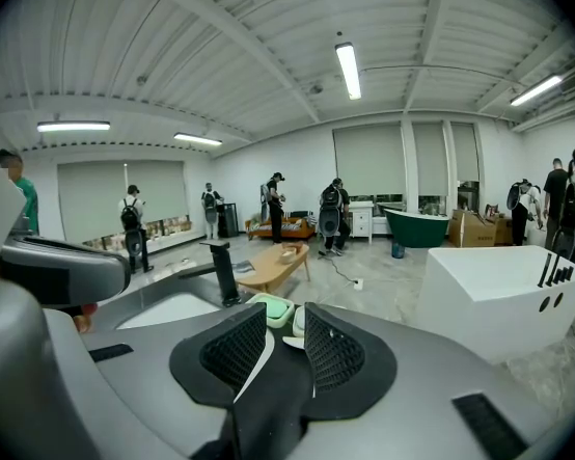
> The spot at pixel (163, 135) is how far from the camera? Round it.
Around 274cm.
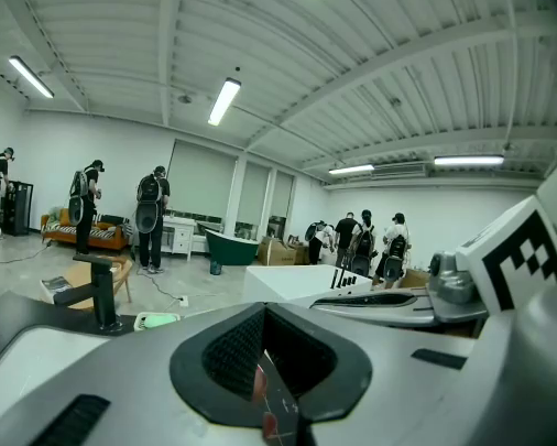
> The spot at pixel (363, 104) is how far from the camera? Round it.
Around 188cm.
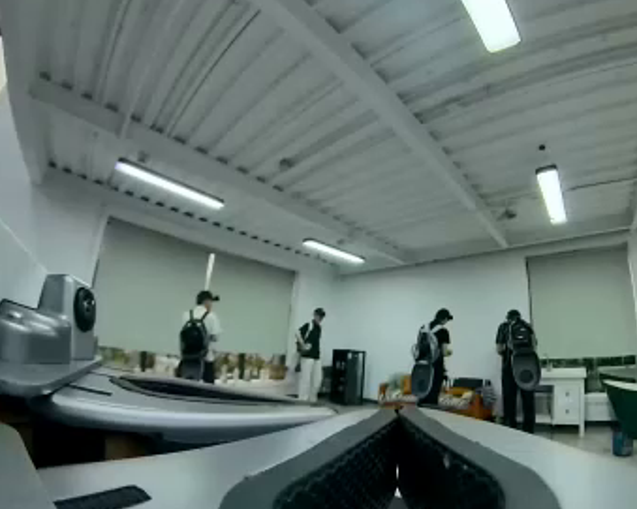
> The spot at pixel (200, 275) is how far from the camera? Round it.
Around 490cm.
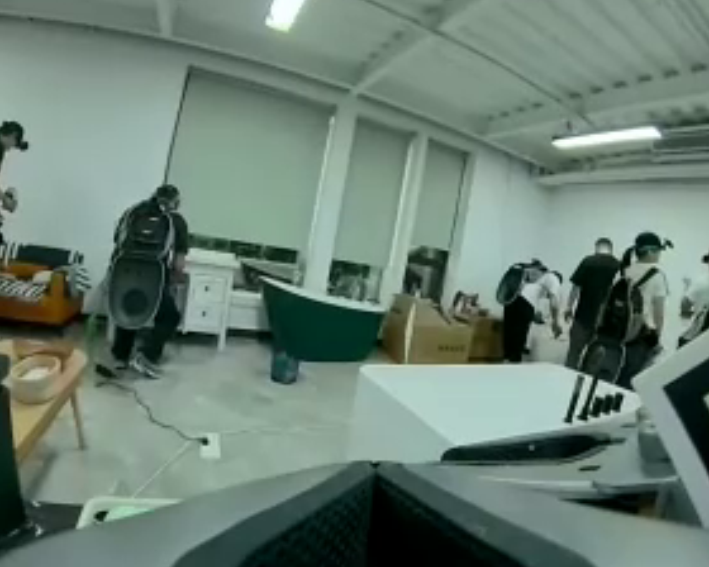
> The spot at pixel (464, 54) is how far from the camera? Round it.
Around 282cm.
